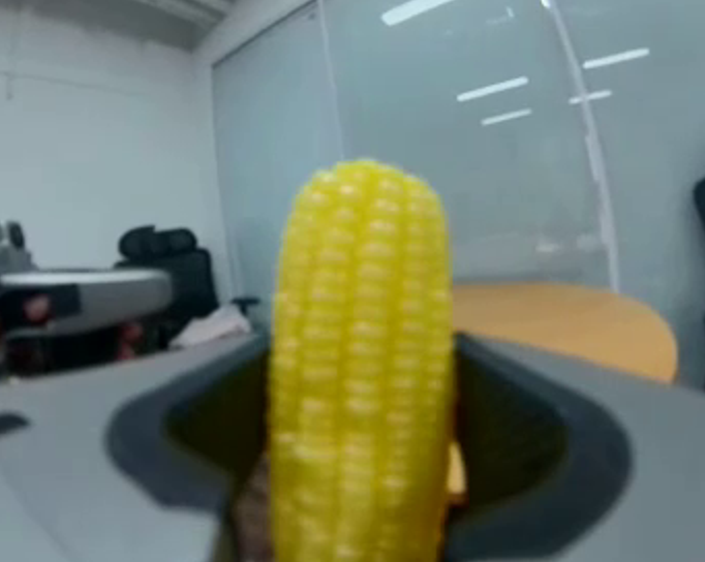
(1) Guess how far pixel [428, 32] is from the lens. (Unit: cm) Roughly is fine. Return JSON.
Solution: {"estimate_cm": 102}
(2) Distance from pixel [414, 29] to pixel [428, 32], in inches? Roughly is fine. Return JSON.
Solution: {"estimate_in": 3}
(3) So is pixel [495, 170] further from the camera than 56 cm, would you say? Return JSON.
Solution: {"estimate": true}
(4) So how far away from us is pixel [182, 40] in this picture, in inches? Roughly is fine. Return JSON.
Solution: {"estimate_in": 71}
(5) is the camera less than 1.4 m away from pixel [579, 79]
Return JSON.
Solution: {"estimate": true}
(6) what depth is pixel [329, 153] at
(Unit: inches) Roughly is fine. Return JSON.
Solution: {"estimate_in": 58}
